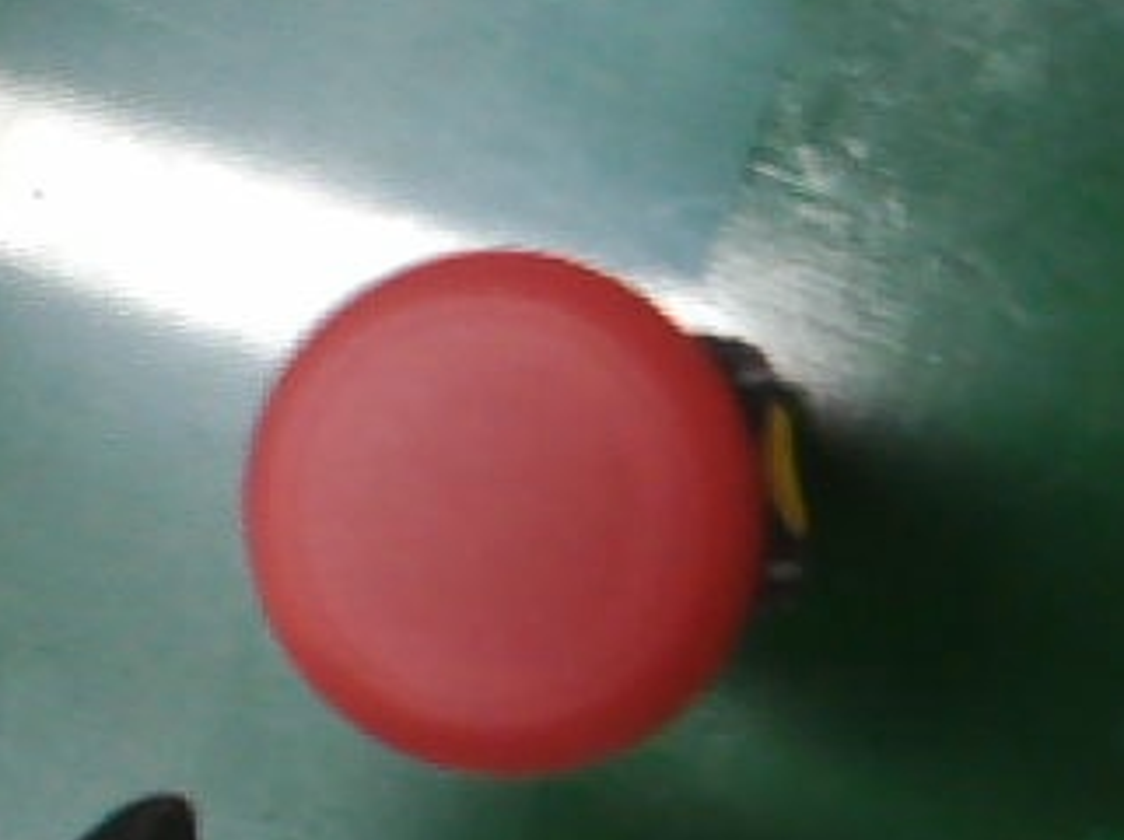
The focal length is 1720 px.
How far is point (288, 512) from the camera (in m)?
0.113
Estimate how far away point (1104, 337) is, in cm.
19.6
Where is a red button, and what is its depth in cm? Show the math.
Position in the image: (502, 491)
Edges: (246, 512), (765, 512)
Apparent size = 765 − 246 = 519 px
Actual size ≈ 3.4 cm
Distance = focal length × actual size / apparent size = 1720 × 3.4 / 519 = 11.3 cm
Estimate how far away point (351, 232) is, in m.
0.201
